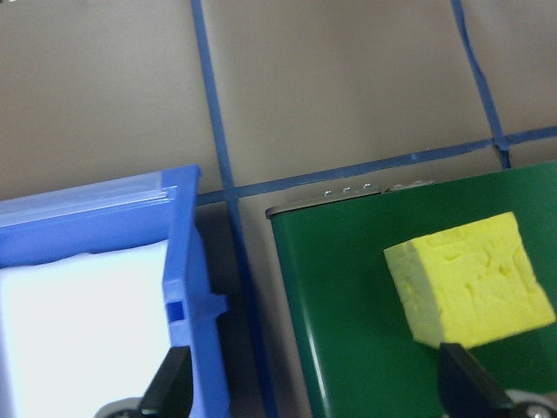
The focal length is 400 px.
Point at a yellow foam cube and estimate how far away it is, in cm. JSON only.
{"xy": [468, 289], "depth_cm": 21.5}
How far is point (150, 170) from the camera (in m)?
0.354
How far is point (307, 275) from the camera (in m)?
0.265
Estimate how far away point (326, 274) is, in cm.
26.4
